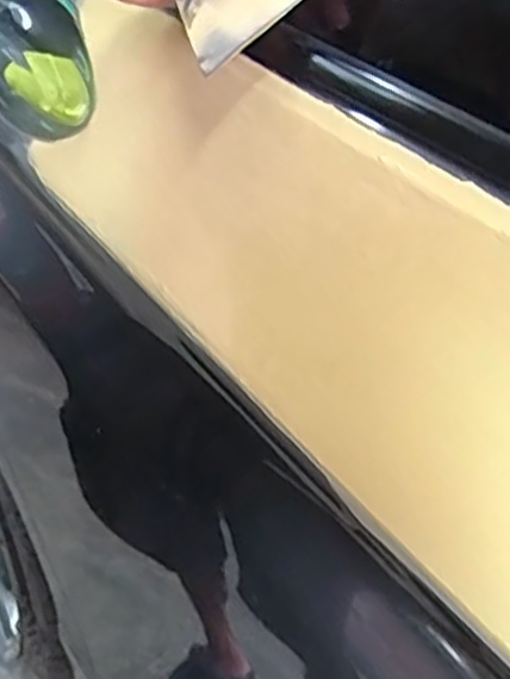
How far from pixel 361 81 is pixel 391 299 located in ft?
0.404

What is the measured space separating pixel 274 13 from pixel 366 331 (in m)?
0.181

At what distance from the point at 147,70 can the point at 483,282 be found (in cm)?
28.4

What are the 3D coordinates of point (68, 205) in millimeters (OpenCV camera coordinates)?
(-130, -94, 563)

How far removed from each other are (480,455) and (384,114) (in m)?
0.173

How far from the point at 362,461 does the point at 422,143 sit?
0.502ft

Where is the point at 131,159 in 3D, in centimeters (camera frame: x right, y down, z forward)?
(-8.0, -11.7, 52.0)

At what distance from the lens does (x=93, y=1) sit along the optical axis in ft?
1.863

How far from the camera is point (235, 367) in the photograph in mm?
450

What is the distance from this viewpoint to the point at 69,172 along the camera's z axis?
564 millimetres

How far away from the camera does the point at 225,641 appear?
761mm

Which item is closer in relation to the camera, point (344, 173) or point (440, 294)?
point (440, 294)

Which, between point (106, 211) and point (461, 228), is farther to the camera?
point (106, 211)

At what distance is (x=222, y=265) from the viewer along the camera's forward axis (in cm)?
45.6

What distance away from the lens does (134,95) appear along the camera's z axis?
52.4 cm

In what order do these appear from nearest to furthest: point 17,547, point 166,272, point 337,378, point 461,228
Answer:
1. point 461,228
2. point 337,378
3. point 166,272
4. point 17,547

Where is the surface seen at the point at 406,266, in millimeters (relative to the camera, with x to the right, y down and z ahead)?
(69, -33, 365)

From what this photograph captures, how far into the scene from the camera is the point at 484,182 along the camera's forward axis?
35.7cm

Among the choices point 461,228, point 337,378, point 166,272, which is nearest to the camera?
point 461,228

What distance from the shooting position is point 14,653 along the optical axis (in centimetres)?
108.0

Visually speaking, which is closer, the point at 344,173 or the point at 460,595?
the point at 460,595

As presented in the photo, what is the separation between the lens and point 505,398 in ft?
1.092

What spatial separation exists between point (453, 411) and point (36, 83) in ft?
1.285
